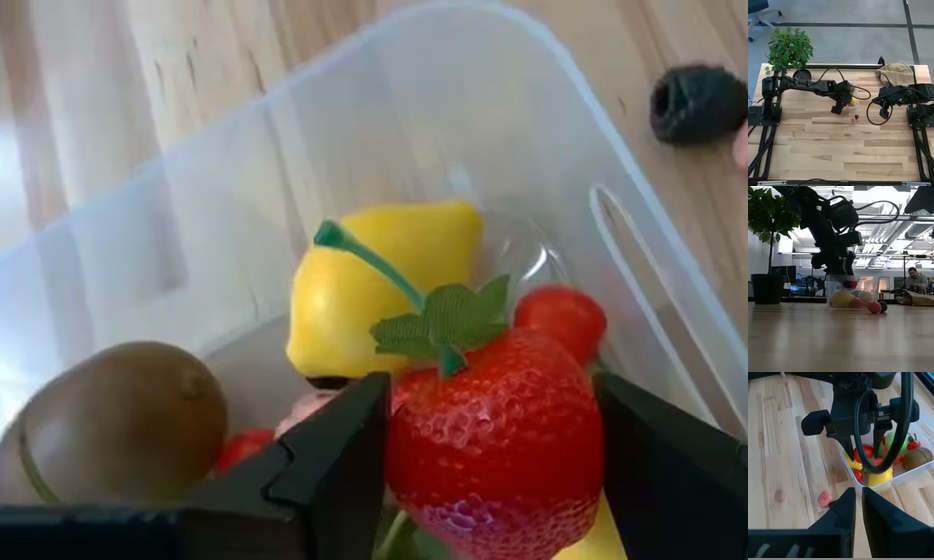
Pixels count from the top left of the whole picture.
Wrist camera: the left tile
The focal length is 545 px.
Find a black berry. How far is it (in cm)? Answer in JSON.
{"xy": [701, 101], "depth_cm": 14.3}
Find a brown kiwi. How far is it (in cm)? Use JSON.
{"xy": [121, 420], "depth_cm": 13.4}
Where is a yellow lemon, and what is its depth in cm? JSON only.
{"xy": [373, 286], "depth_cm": 12.7}
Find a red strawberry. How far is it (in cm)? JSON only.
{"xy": [498, 455], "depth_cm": 8.2}
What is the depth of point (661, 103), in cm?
15.1
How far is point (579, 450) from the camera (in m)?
0.09
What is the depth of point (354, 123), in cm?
17.4
